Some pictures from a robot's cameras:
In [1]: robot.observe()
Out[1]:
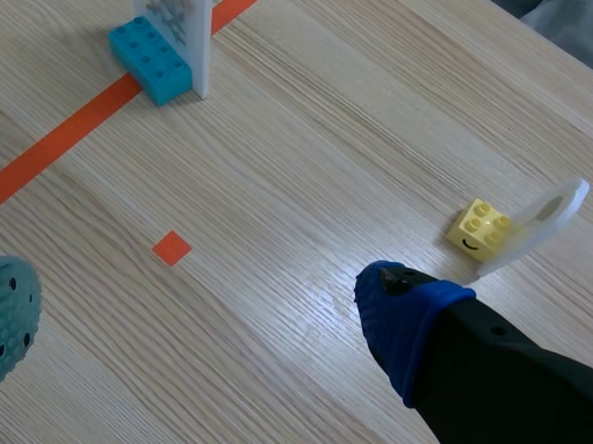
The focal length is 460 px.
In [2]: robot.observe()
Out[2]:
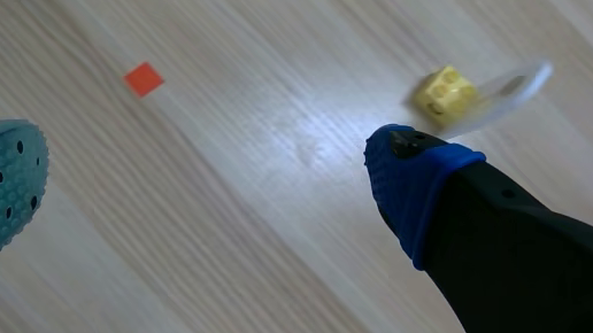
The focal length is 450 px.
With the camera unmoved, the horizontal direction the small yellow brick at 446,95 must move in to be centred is left.
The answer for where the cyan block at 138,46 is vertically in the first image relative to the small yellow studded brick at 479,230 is up.
